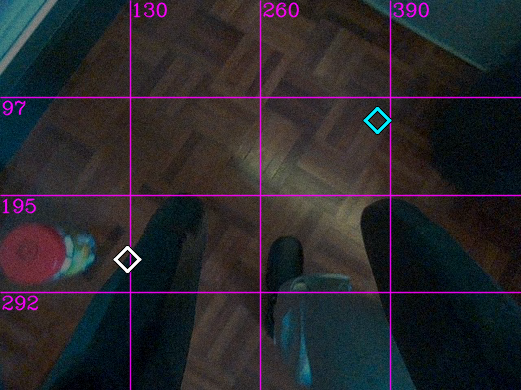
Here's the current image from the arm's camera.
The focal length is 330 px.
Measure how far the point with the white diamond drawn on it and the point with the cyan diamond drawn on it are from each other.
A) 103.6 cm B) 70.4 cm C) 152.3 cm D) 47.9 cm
B
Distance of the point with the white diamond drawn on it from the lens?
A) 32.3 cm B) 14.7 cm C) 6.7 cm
C
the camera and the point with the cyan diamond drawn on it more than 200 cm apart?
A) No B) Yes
A
